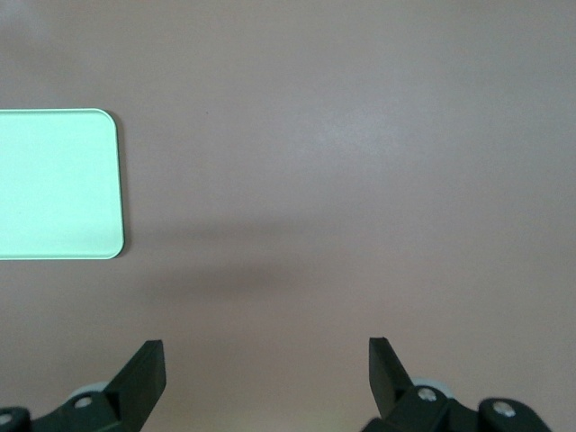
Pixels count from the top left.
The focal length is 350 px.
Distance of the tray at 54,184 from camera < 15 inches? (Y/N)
N
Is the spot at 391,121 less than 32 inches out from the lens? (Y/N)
Y
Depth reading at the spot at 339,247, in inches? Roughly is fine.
~25 inches
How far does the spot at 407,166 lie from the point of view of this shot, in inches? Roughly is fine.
~24 inches
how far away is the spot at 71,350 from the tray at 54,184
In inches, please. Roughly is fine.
~12 inches
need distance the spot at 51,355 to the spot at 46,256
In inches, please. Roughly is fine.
~8 inches
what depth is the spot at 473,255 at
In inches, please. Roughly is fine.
~24 inches
